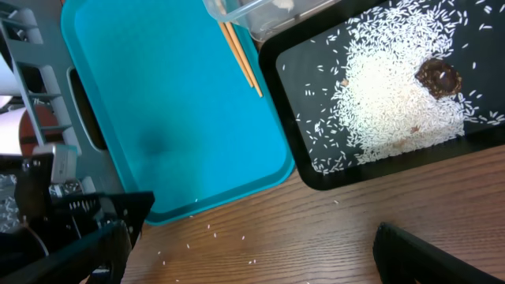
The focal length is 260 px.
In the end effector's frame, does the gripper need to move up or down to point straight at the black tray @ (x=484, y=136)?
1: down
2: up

1

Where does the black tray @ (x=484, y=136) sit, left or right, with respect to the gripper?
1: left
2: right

2

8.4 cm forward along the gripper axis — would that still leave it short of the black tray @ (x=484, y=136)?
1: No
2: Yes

2

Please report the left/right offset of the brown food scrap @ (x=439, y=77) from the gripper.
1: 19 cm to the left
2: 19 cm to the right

2

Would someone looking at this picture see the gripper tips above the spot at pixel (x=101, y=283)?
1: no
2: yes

2

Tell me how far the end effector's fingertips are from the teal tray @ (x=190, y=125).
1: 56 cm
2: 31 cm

2

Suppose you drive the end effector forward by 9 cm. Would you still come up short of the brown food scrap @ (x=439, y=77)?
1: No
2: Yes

2

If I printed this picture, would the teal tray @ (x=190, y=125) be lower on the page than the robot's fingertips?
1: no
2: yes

1

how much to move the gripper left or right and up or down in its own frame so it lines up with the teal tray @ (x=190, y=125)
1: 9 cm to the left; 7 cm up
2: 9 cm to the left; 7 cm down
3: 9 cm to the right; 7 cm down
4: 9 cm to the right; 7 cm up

2

